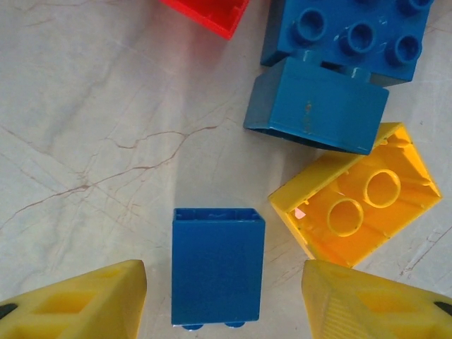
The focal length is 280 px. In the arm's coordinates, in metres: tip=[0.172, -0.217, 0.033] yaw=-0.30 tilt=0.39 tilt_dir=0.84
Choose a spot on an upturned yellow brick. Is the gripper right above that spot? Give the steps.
Upturned yellow brick: at (357, 201)
Spot straight below the gripper: (223, 272)
Offset right in the image ≈ 0.046 m
Offset up in the image ≈ 0.024 m
Image right, in the arm's axes = (cos(yaw), sin(yaw)) = (cos(-0.30), sin(-0.30)) = (0.955, -0.296)
Image up, in the arm's axes = (-sin(yaw), cos(yaw)) = (0.296, 0.955)
Move = offset right × image right + offset up × image up = 0.046 × (0.955, -0.296) + 0.024 × (0.296, 0.955) = (0.051, 0.009) m
New position = tip + move = (0.172, -0.217) + (0.051, 0.009) = (0.223, -0.208) m
Length of the move = √(0.051² + 0.009²) = 0.052 m
Lined up (within 0.02 m)? 0.052 ≥ 0.02, so no
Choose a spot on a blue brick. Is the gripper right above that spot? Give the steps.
Blue brick: at (217, 265)
Spot straight below the gripper: (223, 272)
Offset right in the image ≈ -0.002 m
Offset up in the image ≈ 0.003 m
Image right, in the arm's axes = (cos(yaw), sin(yaw)) = (cos(-0.30), sin(-0.30)) = (0.955, -0.296)
Image up, in the arm's axes = (-sin(yaw), cos(yaw)) = (0.296, 0.955)
Move = offset right × image right + offset up × image up = -0.002 × (0.955, -0.296) + 0.003 × (0.296, 0.955) = (-0.001, 0.003) m
New position = tip + move = (0.172, -0.217) + (-0.001, 0.003) = (0.171, -0.214) m
Length of the move = √((-0.001)² + 0.003²) = 0.003 m
Lined up (within 0.02 m)? 0.003 < 0.02, so yes
